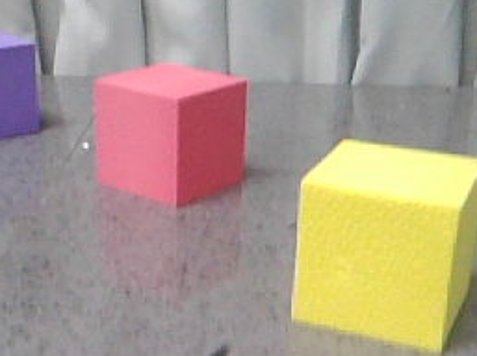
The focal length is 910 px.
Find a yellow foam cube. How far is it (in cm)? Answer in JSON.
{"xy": [388, 228], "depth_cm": 34.0}
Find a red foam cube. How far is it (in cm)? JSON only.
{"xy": [169, 123], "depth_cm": 47.5}
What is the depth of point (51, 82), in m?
0.752
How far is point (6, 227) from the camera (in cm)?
46.3
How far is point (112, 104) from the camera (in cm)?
49.8
